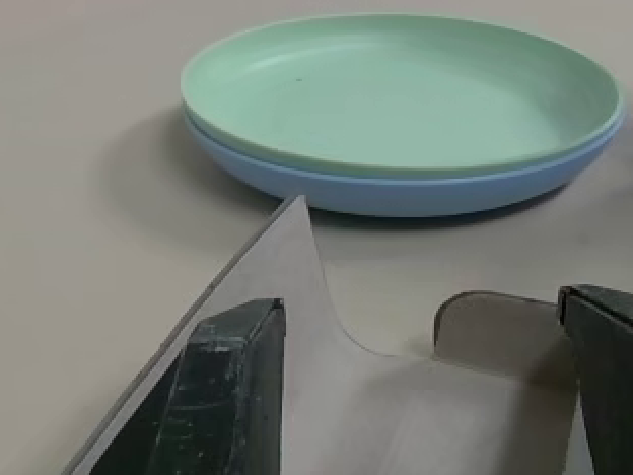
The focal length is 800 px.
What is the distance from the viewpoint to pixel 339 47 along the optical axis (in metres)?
0.428

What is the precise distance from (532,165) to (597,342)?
0.624 ft

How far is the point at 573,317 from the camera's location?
0.102 meters

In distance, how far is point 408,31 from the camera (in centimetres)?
43.1

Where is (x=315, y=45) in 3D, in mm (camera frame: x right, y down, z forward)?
(0, -101, 422)

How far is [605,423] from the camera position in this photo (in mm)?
88

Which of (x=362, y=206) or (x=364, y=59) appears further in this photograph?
(x=364, y=59)

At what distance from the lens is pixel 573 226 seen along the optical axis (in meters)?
0.291

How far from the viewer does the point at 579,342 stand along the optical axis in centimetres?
9.9

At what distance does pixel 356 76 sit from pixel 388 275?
6.74 inches

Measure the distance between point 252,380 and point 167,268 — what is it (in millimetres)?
195

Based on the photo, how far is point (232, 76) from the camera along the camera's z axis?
15.13 inches

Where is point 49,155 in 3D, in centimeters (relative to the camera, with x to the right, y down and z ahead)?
(-11.5, -3.6, 34.8)

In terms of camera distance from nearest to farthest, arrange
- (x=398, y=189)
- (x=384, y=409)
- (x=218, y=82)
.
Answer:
(x=384, y=409)
(x=398, y=189)
(x=218, y=82)

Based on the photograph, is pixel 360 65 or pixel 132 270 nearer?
pixel 132 270

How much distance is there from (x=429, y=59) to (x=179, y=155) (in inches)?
6.07

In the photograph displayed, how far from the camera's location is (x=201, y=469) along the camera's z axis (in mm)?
66

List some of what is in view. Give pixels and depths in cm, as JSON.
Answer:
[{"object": "raised lid", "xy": [394, 473], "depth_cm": 18.3}]
